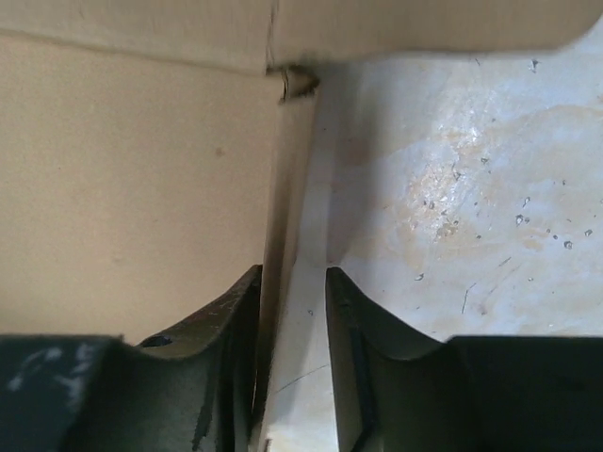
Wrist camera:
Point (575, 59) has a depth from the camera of 11.2 centimeters.
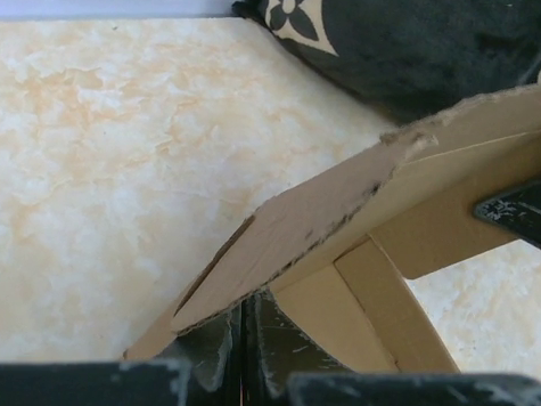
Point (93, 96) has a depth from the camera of 44.0 centimeters.
